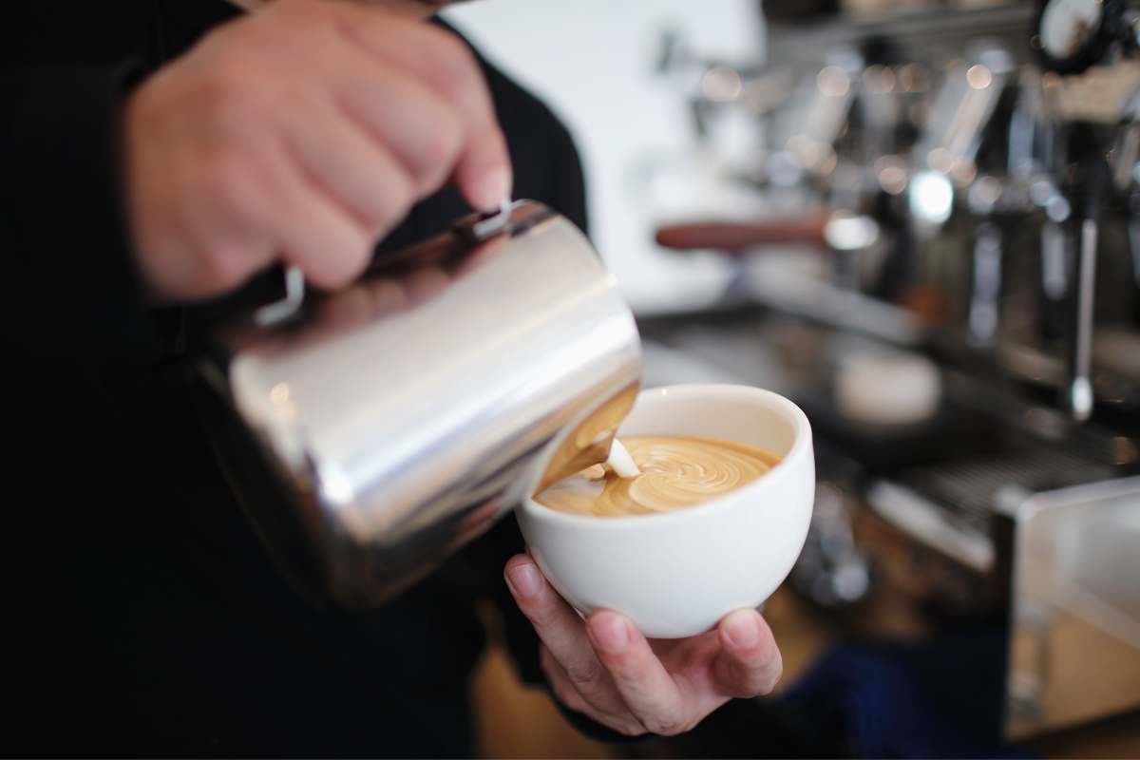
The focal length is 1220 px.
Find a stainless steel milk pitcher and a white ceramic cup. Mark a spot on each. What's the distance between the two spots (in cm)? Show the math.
Stainless steel milk pitcher: at (422, 400), depth ≈ 33.8 cm
White ceramic cup: at (690, 538), depth ≈ 36.4 cm
Gap across the image ≈ 8.7 cm
Depth gap = 36.4 - 33.8 = 2.6 cm
Total distance = sqrt(gap across the image^2 + depth gap^2) = sqrt(8.7^2 + 2.6^2) = 9.1 cm
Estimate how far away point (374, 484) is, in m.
0.33
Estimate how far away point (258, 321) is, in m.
0.34
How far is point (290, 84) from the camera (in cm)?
31.1
